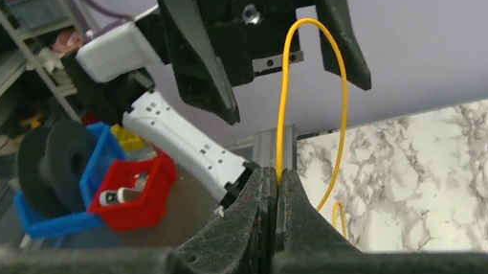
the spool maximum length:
186 millimetres
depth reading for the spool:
799 millimetres
